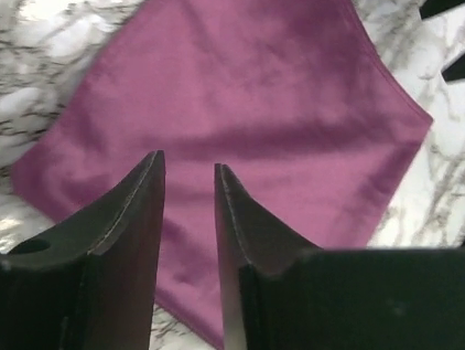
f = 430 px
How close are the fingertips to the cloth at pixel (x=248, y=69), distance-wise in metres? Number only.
0.132

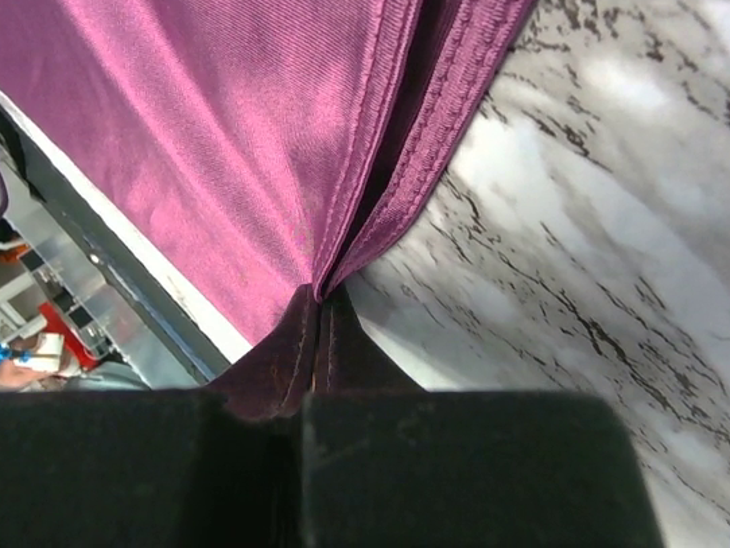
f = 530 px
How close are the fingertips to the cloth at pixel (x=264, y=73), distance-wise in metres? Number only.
0.069

